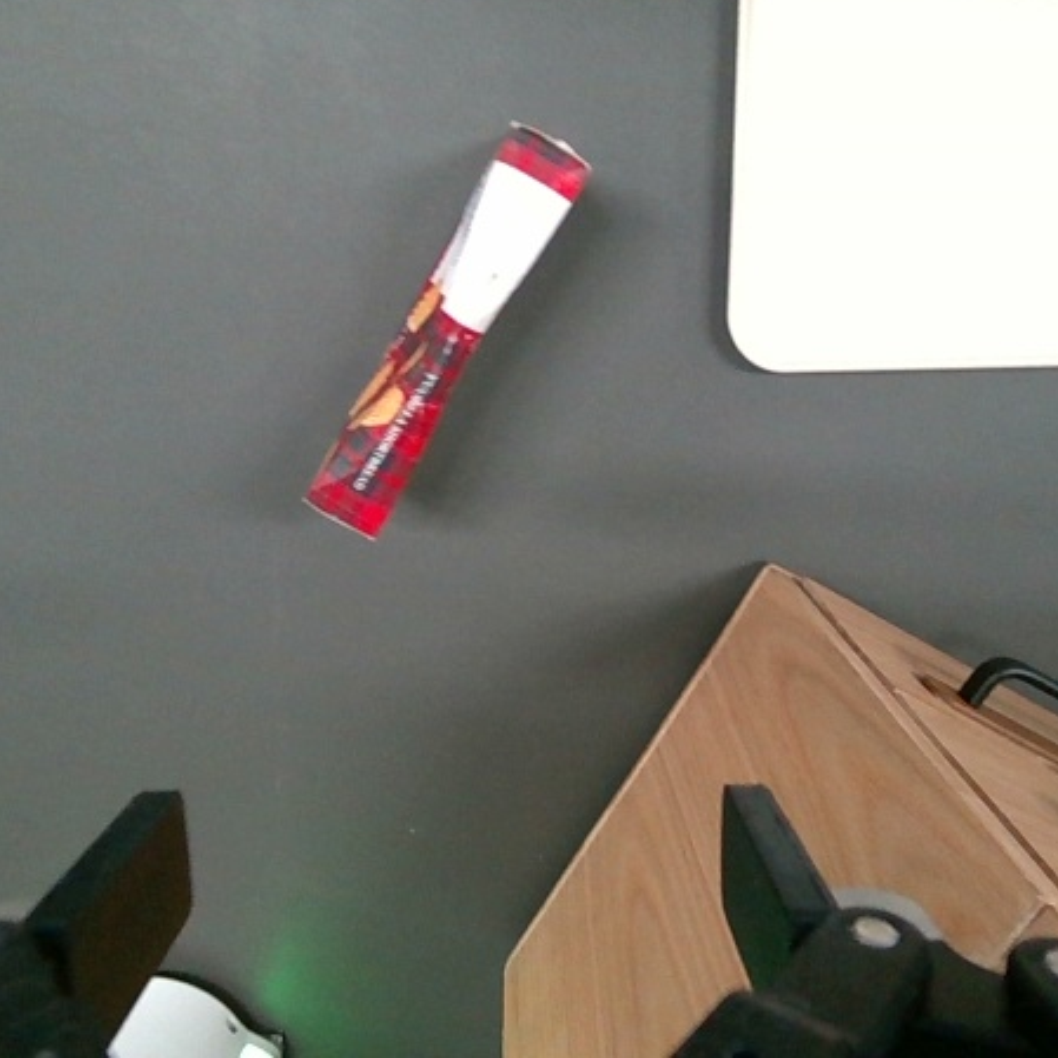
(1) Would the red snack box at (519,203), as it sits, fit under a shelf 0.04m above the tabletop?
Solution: Nope.
